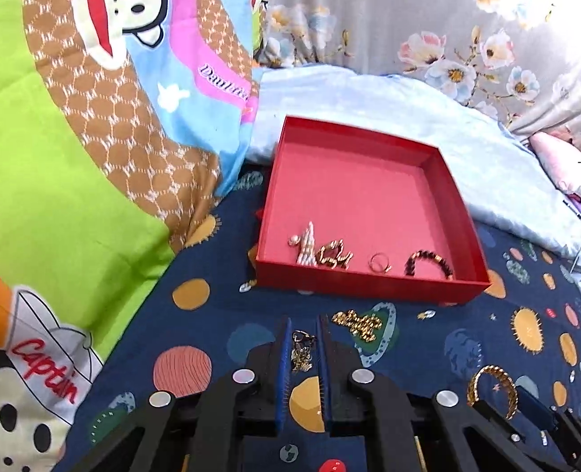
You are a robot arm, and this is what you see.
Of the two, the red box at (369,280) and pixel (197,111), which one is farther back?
Pixel (197,111).
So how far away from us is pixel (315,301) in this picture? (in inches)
9.7in.
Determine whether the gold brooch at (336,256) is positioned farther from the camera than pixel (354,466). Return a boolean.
True
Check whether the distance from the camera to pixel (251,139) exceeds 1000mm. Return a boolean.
False
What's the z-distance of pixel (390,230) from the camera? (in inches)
12.4in.
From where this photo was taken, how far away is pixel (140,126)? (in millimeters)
263mm.
